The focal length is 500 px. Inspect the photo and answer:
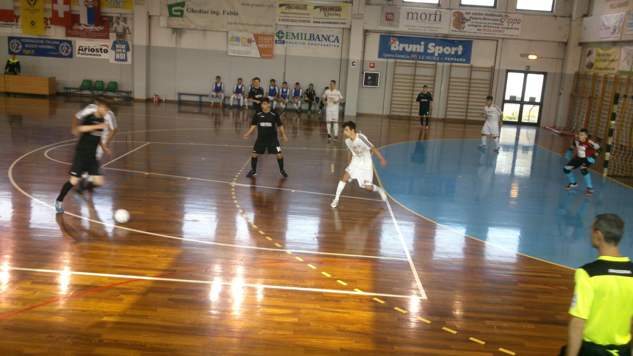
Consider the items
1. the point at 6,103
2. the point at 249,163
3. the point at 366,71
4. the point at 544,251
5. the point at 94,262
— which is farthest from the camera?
the point at 366,71

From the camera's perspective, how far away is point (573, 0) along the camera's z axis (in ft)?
77.0

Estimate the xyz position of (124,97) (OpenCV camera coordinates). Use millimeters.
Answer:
(-9937, -4145, 25656)

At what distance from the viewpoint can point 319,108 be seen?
24.8m

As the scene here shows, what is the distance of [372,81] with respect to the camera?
25109 mm

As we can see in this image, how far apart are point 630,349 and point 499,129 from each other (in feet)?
46.3

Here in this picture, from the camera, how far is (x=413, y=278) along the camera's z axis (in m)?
6.38

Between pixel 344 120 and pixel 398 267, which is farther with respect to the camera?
pixel 344 120

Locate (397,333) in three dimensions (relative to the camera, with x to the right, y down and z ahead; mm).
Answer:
(827, 1583, 5043)

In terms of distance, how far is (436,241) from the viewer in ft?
25.6

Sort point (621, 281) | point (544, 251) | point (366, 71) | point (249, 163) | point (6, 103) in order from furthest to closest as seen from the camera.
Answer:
point (366, 71) > point (6, 103) > point (249, 163) > point (544, 251) > point (621, 281)

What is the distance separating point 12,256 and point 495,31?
914 inches

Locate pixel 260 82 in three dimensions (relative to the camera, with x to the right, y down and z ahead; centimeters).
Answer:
(-292, -496, 2586)

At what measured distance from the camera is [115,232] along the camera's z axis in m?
7.34

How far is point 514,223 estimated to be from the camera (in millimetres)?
8992

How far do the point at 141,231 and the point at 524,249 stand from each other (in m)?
5.88

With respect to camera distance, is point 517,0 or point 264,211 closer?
point 264,211

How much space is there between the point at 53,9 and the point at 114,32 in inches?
117

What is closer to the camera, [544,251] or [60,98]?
[544,251]

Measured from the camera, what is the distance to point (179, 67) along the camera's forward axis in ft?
84.3

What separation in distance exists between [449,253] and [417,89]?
1887 centimetres

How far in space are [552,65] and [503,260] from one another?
2072 centimetres

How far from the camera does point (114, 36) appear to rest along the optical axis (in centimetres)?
2511
